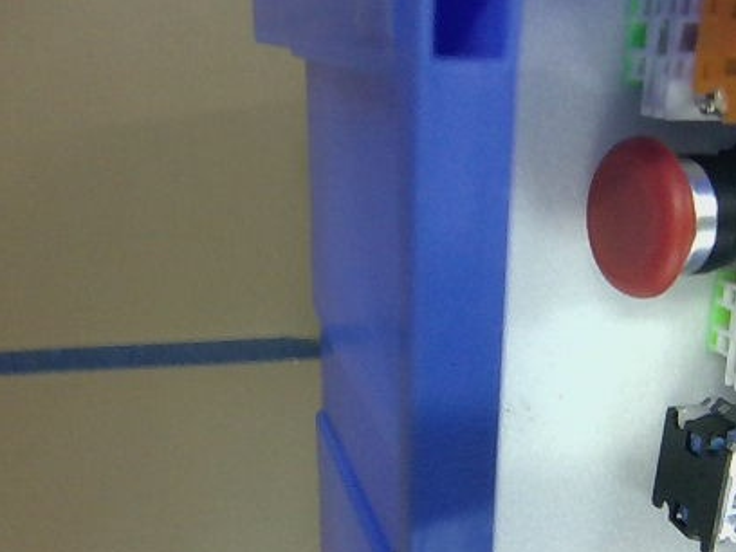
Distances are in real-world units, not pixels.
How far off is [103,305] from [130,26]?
0.346 feet

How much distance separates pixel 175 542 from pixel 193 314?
10.0cm

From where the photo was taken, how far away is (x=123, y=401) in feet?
1.097

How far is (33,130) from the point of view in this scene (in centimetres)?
30.9

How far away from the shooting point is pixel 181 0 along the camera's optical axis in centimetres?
29.6

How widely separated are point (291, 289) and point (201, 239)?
3.9 cm

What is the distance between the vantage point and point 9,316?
327 mm

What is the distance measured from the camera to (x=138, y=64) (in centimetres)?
30.2

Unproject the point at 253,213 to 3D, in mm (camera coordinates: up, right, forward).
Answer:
(23, -43, 315)

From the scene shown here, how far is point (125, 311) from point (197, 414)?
0.050 metres

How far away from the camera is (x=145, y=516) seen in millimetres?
347

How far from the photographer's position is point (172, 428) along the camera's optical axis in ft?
1.105

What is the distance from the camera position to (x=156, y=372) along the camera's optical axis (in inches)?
13.04

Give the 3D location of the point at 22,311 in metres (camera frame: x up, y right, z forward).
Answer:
(-0.014, -0.134, 0.326)

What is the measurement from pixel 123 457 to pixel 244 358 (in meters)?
0.067

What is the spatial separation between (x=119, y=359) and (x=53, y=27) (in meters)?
0.126

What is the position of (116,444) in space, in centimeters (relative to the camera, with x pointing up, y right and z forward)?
(-6.8, -10.2, 33.9)

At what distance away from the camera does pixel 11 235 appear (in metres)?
0.319
